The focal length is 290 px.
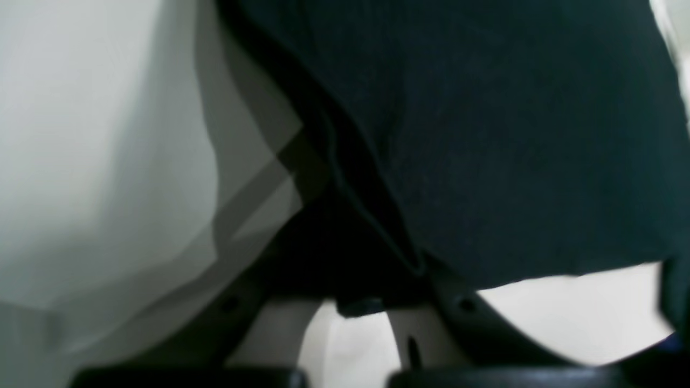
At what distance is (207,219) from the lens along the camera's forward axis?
0.334 ft

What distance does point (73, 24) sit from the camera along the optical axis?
8.6 centimetres

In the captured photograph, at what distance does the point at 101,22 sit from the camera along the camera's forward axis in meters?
0.088

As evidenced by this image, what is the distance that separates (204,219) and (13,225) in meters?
0.050

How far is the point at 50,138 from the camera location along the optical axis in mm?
85

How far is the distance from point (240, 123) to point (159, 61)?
3.1 centimetres

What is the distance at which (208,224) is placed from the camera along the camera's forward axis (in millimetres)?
102

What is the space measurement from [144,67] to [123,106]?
0.014m

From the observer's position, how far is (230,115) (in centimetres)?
10.5

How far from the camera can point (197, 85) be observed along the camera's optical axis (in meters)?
0.100

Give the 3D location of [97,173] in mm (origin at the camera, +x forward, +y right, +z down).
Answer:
(89, -78, -7)

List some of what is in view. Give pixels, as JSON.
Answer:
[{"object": "hem", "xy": [415, 263]}]

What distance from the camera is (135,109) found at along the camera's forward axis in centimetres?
9.3

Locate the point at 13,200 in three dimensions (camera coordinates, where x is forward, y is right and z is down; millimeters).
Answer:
(81, -96, 1)
